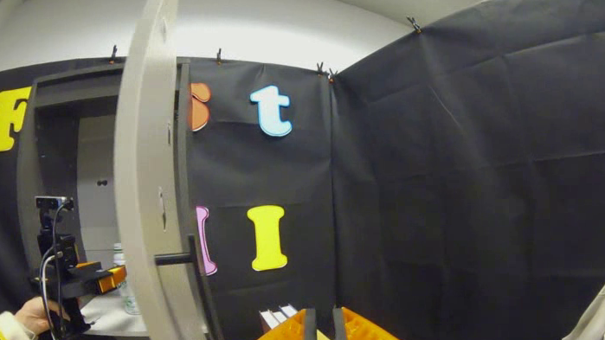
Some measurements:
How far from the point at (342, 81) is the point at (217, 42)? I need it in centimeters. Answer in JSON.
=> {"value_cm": 73.5}
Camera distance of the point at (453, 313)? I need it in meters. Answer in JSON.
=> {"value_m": 0.658}
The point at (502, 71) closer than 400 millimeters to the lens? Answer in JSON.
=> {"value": false}
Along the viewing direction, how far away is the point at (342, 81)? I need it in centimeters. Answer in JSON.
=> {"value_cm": 131.8}
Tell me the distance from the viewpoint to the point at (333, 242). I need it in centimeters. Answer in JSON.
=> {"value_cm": 123.0}
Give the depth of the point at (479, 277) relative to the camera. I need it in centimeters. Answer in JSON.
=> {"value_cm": 60.9}
